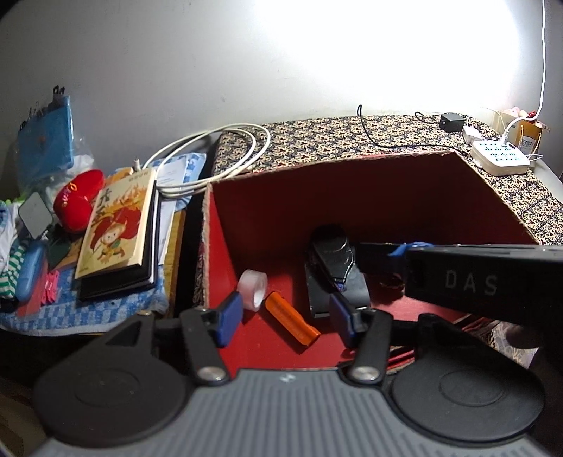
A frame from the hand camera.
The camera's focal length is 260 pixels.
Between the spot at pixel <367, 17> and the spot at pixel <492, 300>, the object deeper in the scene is the spot at pixel <367, 17>.
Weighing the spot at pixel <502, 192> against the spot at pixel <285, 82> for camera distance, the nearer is the spot at pixel <502, 192>.
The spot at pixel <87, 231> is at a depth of three hundred fifty-eight millimetres.
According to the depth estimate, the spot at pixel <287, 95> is five hundred forty-nine millimetres from the camera.
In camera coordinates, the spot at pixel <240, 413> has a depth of forty-six millimetres.
